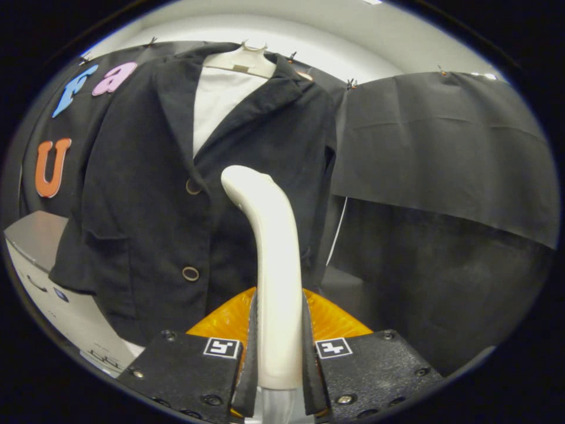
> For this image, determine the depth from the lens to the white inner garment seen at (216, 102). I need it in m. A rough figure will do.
about 0.18 metres
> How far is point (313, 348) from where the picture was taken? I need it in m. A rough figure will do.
about 0.06 metres
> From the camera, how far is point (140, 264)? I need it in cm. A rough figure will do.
about 17 centimetres
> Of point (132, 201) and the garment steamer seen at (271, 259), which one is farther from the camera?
point (132, 201)
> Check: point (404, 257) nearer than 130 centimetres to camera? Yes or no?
yes
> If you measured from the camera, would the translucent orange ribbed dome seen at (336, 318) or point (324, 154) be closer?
the translucent orange ribbed dome seen at (336, 318)
